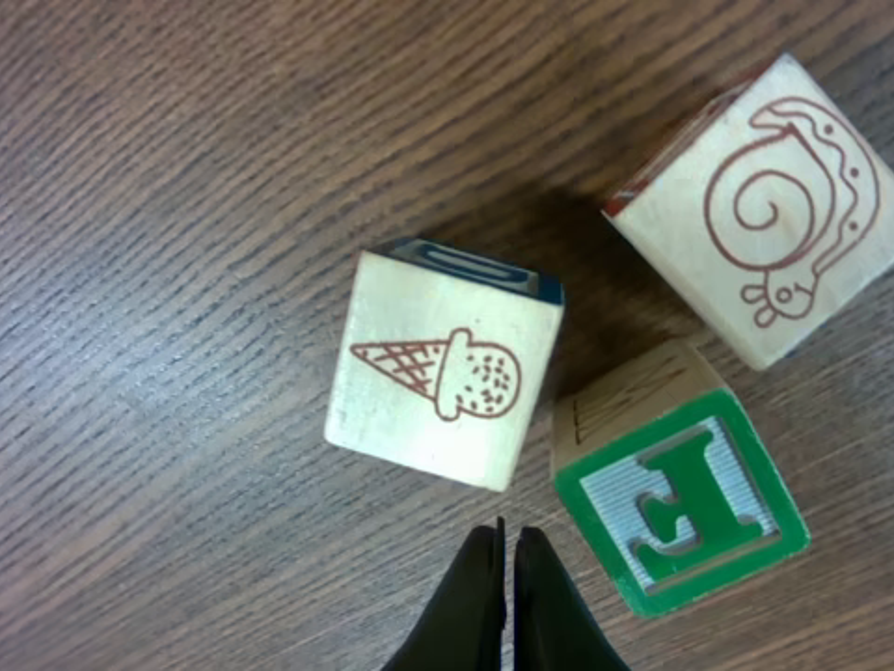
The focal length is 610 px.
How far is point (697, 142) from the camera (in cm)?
7.7
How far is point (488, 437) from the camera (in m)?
0.089
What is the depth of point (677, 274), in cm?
8.2
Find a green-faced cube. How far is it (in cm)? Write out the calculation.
Location: (673, 492)
Endpoints: (609, 375), (724, 584)
Apparent size = sqrt((724 - 609)**2 + (584 - 375)**2) = 239 px
Real size ~ 3.8 cm
Depth = focal length * real size / apparent size = 610 * 3.8 / 239 = 9.7 cm
